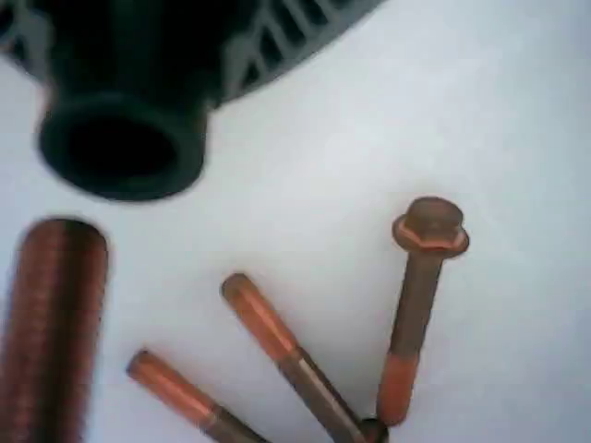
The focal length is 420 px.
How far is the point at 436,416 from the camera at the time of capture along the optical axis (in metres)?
0.200

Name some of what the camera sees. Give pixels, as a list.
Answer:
- black round sleeve (121,149)
